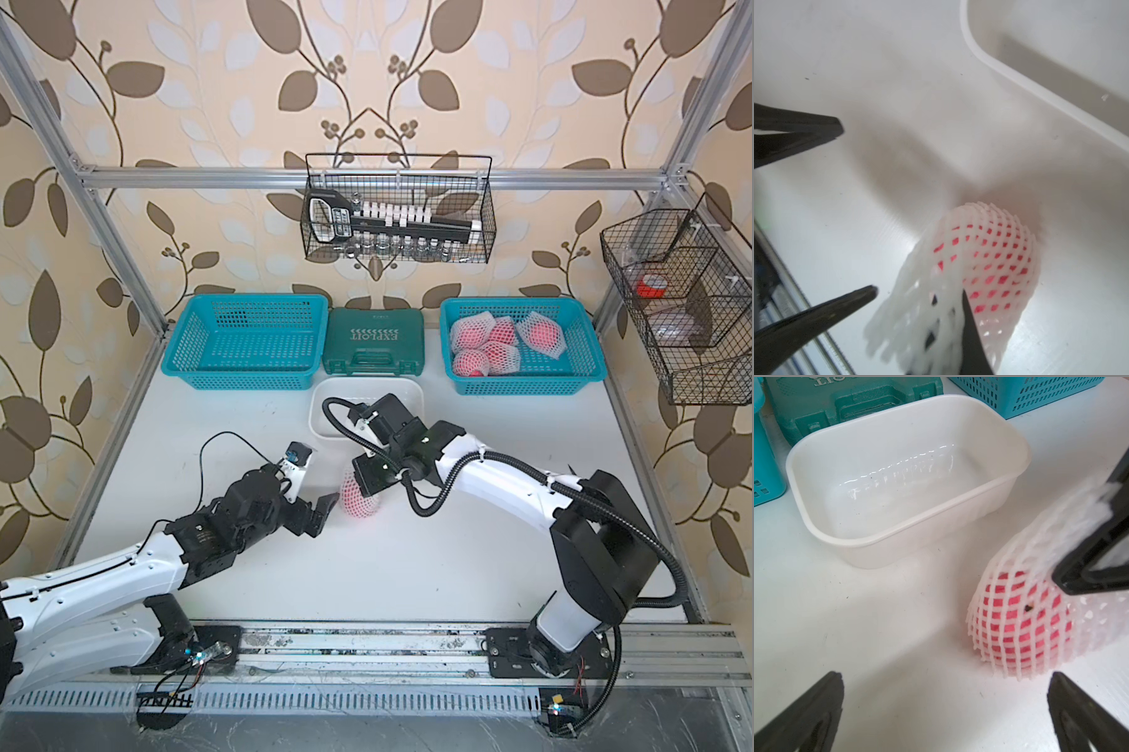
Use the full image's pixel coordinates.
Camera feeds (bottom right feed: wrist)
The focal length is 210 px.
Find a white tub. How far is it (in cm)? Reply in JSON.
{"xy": [881, 543], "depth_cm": 18.6}
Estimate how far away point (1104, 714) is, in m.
0.069
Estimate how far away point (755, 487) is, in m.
0.241
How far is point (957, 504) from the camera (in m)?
0.200
